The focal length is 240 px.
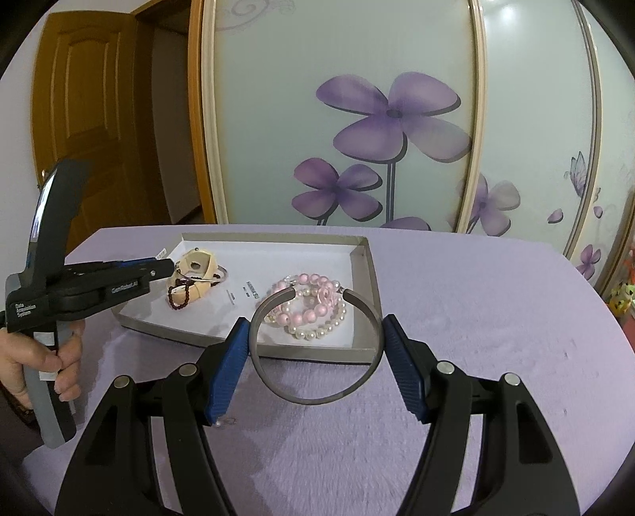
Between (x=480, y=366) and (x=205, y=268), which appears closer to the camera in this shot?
(x=480, y=366)

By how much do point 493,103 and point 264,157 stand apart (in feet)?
2.499

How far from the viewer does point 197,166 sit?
677 millimetres

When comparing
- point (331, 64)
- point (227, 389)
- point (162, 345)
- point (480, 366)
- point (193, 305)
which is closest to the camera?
point (227, 389)

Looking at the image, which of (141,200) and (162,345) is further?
(141,200)

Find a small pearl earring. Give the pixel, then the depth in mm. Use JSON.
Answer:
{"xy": [222, 424], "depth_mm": 147}

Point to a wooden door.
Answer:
[91, 110]

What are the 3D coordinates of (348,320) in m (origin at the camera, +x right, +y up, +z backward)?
(0.032, -0.065, -0.243)

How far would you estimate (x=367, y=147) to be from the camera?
643 mm

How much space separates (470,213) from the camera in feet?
2.436

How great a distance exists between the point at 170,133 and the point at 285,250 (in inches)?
82.85

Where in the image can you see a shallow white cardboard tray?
(369,270)

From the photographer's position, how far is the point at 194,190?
229.2 cm

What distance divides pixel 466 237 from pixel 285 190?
0.535 m

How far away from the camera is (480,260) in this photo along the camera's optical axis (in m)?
0.334

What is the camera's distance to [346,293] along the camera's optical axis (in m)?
0.134

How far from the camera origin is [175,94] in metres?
1.591

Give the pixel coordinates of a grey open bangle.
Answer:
(318, 393)

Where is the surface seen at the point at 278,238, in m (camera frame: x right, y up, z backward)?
(-0.056, 0.027, -0.351)

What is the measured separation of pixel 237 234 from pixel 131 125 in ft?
5.278

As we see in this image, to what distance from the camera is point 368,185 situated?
0.706 meters
